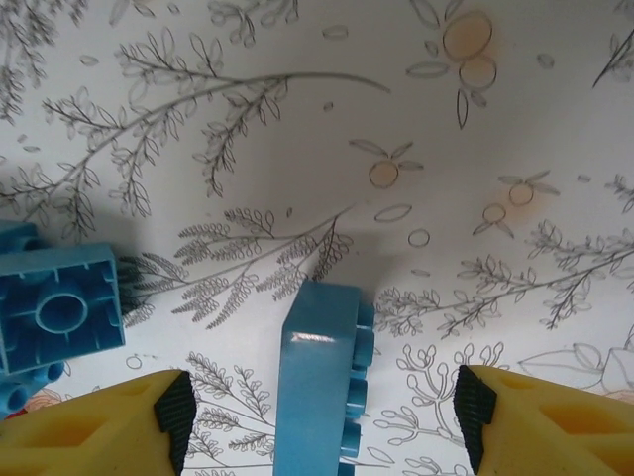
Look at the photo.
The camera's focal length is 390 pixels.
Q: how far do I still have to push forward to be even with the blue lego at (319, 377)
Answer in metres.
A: 0.005 m.
